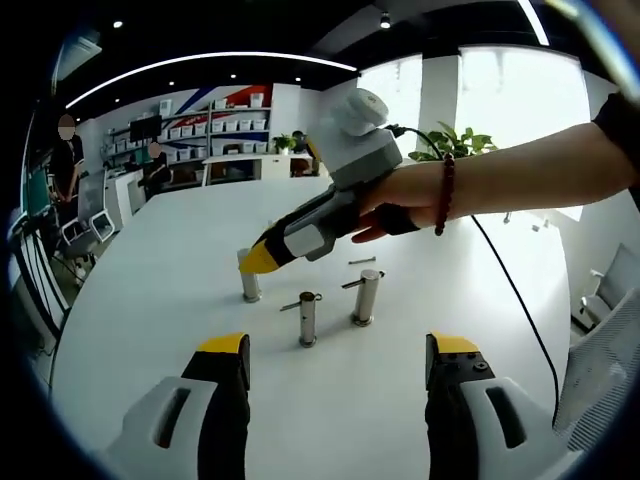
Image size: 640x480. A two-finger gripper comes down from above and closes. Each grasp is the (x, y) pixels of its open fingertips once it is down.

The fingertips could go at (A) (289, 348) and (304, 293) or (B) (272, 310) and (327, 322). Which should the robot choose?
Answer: B

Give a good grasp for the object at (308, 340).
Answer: [[264, 311], [334, 322]]

